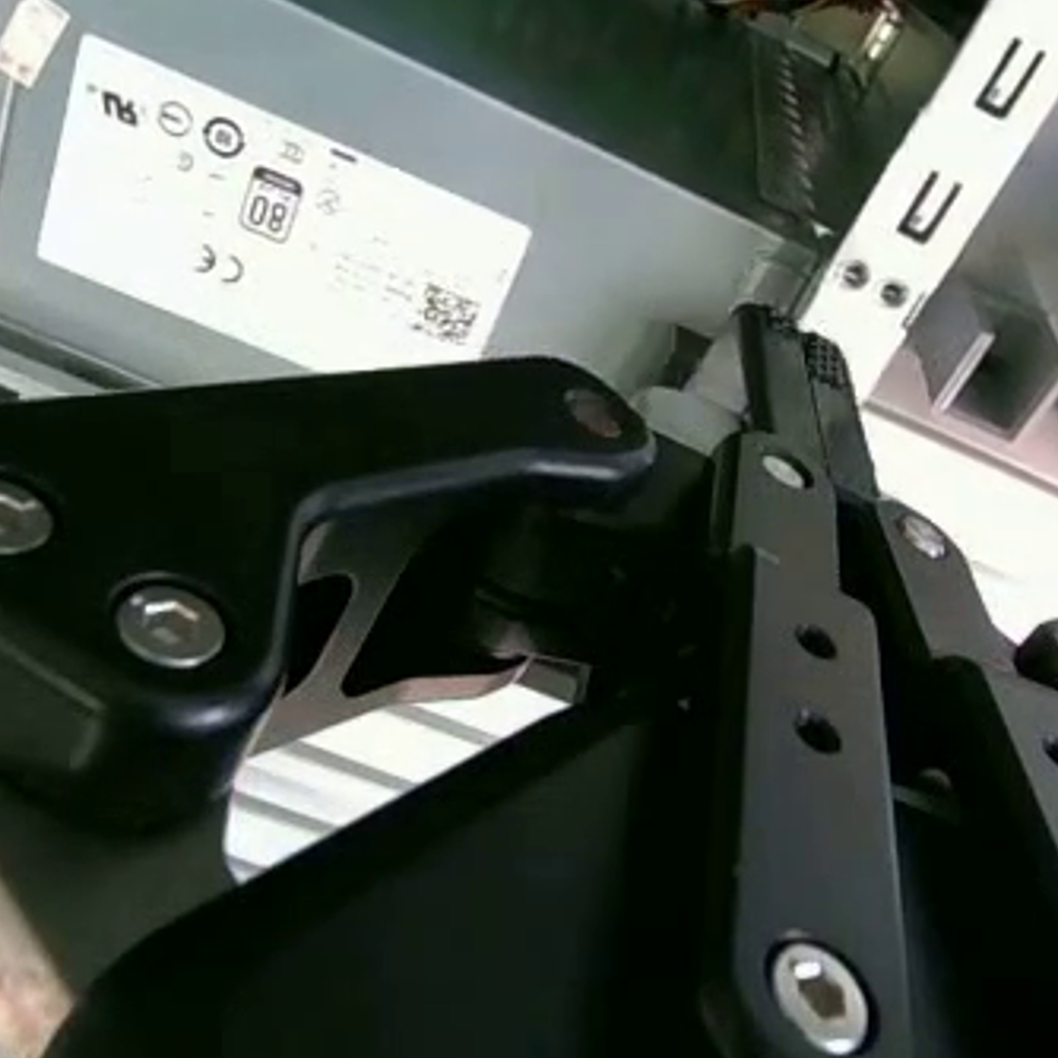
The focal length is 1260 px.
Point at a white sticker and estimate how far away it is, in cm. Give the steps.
Position in the image: (223, 216)
Endpoints: (62, 144), (488, 331)
Span in pixels = √((488 − 62)² + (331 − 144)²) = 465 px
Physical span ≈ 7.7 cm
Distance from the camera = focal length × physical span ÷ span in pixels = 1260 × 7.7 ÷ 465 = 20.9 cm
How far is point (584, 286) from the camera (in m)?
0.22
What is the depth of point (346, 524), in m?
0.09
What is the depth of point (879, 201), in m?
0.19
